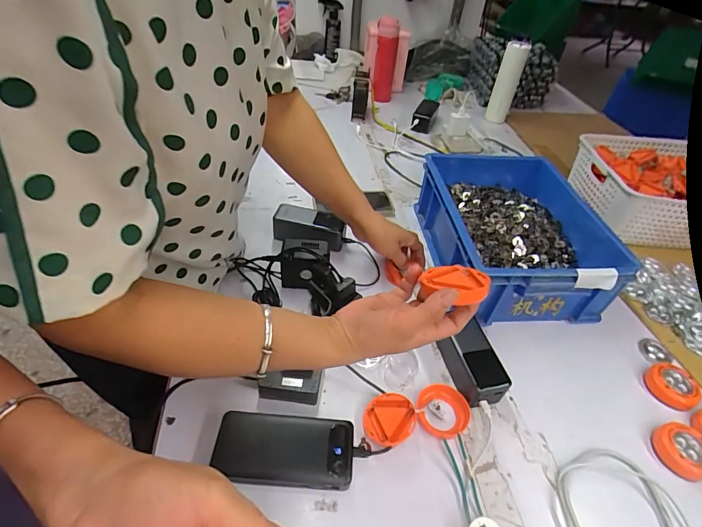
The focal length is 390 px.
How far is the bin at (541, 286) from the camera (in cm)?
72.8
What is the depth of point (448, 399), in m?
0.506
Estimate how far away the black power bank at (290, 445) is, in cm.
45.5
